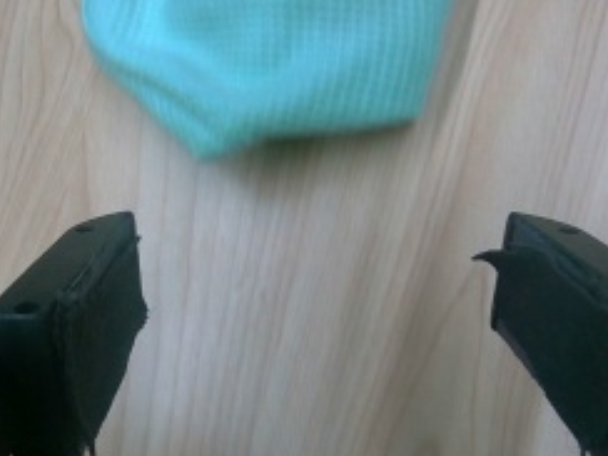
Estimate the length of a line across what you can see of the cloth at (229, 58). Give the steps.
True size ≈ 10.6 cm
Edges: (98, 58), (437, 58)
Apparent size = 437 − 98 = 339 px
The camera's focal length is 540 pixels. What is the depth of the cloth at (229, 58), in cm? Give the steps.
Distance from the camera = focal length × true size / apparent size = 540 × 10.6 / 339 = 16.9 cm
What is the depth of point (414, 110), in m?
0.151
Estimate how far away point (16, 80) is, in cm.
19.3
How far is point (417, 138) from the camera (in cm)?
15.1
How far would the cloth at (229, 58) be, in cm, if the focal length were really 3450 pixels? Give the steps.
Distance from the camera = focal length × true size / apparent size = 3450 × 10.6 / 339 = 107.9 cm
